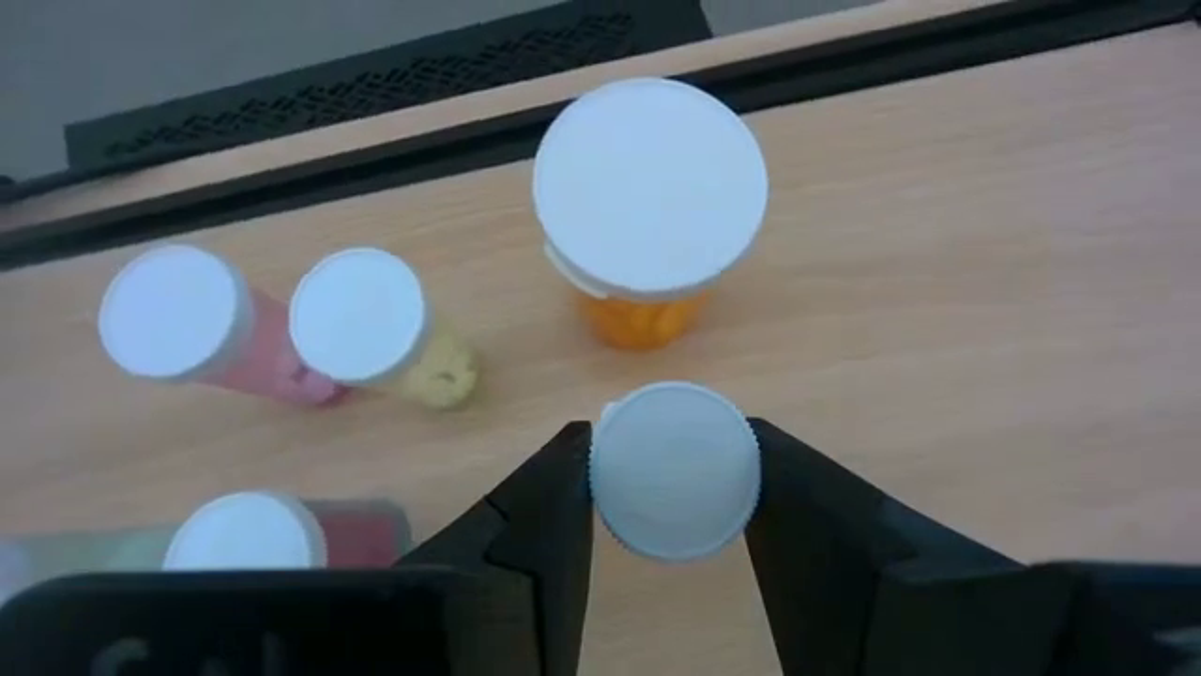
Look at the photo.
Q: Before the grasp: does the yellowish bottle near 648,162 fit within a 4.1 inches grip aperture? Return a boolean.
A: True
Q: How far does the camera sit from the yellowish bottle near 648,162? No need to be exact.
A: About 5 inches.
